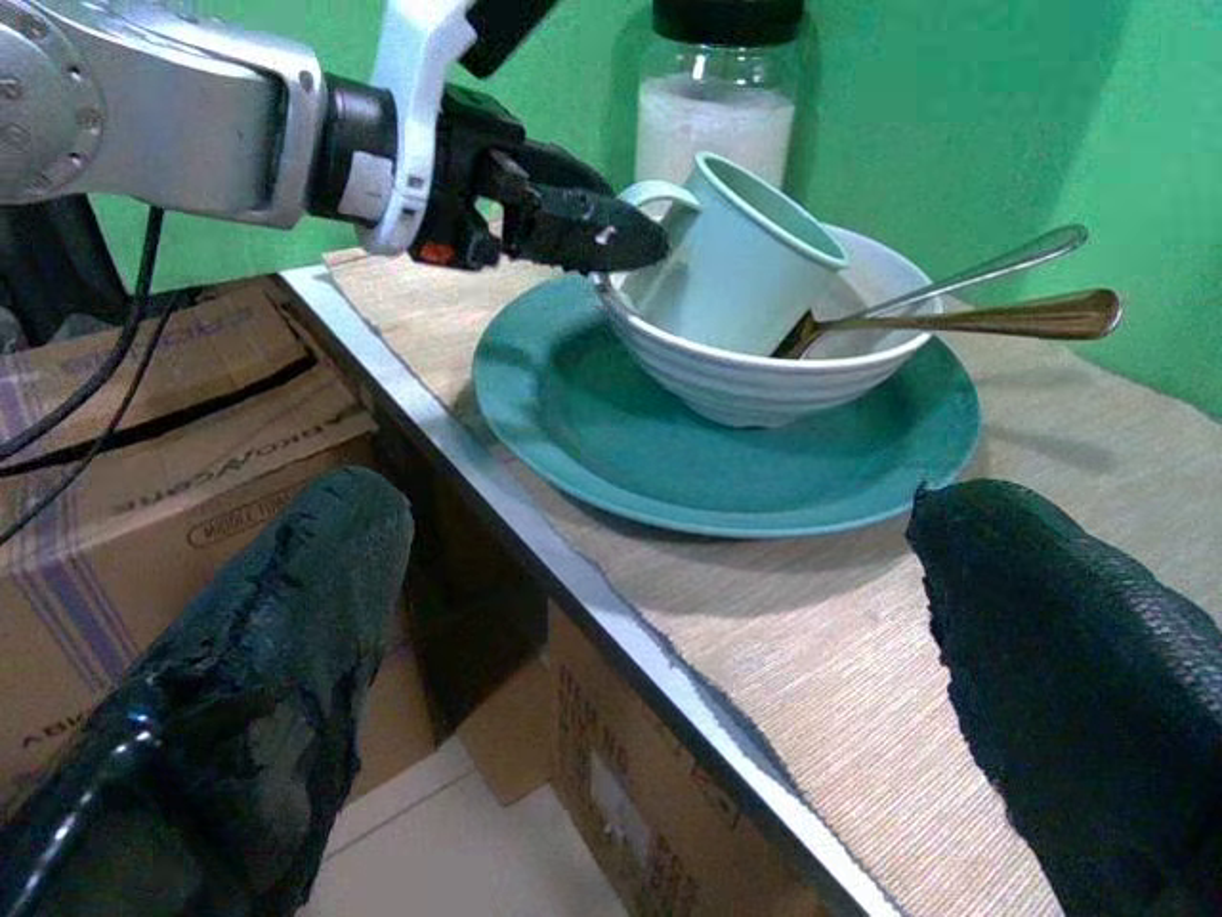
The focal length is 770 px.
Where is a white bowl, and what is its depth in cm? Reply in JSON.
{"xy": [739, 390], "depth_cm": 29.3}
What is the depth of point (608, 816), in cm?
75.2
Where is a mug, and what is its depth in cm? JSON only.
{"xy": [749, 266], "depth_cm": 30.3}
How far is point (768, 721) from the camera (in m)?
0.242
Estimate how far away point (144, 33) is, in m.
0.201
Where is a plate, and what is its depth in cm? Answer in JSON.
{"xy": [592, 425], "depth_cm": 34.7}
